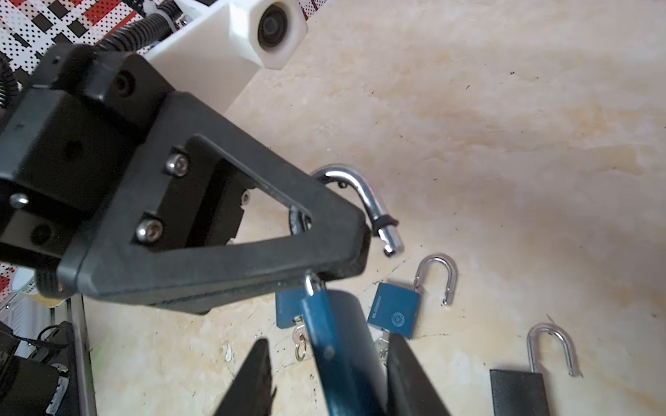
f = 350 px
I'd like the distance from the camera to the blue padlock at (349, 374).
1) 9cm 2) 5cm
1
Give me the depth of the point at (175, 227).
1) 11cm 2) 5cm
1
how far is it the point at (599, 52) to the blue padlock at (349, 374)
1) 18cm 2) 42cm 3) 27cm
2
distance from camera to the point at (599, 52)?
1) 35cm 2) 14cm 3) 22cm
1
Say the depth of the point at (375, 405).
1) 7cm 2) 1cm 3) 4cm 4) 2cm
1
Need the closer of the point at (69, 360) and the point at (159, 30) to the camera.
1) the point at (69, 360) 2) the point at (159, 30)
2
